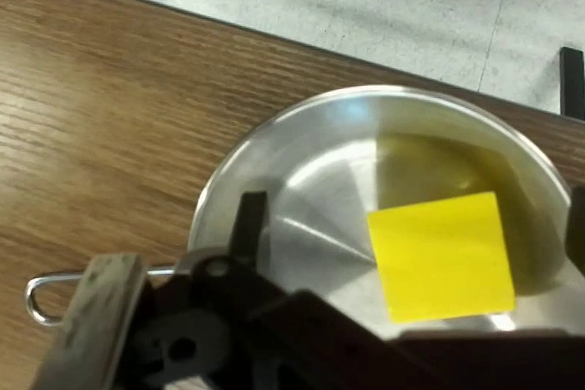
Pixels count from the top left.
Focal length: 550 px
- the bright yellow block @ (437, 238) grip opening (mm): 41
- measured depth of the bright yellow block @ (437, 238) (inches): 7.0
